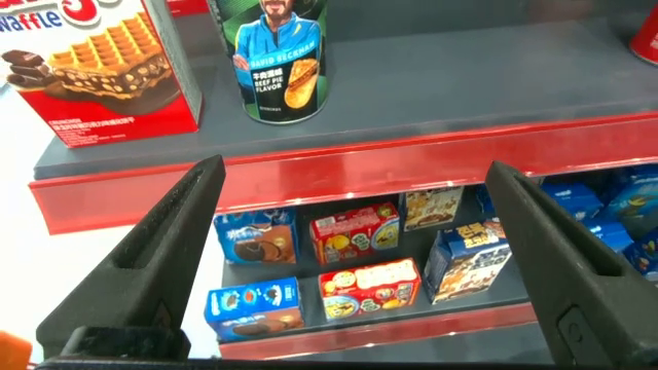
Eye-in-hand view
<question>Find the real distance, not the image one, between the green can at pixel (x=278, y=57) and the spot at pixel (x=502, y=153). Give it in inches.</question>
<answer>Measured point to point, the green can at pixel (x=278, y=57) and the spot at pixel (x=502, y=153) are 6.7 in apart.</answer>
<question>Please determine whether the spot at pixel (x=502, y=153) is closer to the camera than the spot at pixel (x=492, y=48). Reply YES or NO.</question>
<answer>YES</answer>
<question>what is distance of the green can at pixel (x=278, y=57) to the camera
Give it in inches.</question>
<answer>From the lens, the green can at pixel (x=278, y=57) is about 8.3 in away.</answer>
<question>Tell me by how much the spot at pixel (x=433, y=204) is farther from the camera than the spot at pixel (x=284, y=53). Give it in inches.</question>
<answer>How much farther the spot at pixel (x=433, y=204) is than the spot at pixel (x=284, y=53) from the camera: 15.4 in.</answer>
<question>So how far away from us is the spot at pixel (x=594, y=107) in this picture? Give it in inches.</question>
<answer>The photo places the spot at pixel (x=594, y=107) at a depth of 9.4 in.</answer>
